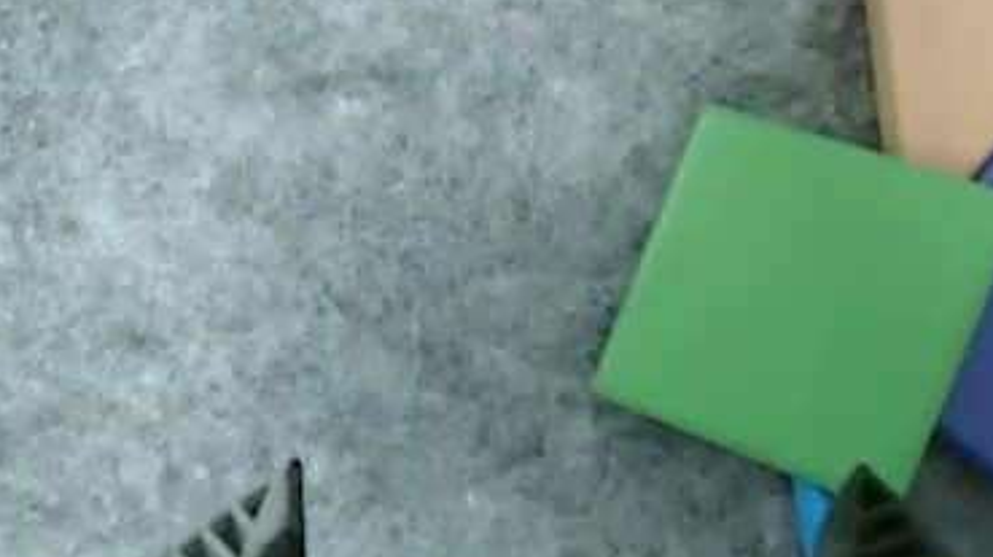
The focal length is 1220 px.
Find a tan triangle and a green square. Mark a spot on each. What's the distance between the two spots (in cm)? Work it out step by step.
Tan triangle: pixel (975, 12), depth: about 13.5 cm
Green square: pixel (814, 275), depth: about 12.9 cm
Difference across the image: about 3.5 cm
Depth difference = 13.5 - 12.9 = 0.6 cm
Total distance = sqrt(difference across the image^2 + depth difference^2) = sqrt(3.5^2 + 0.6^2) = 3.6 cm
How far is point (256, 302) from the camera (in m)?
0.147
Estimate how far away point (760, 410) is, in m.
0.130
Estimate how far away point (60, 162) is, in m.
0.149
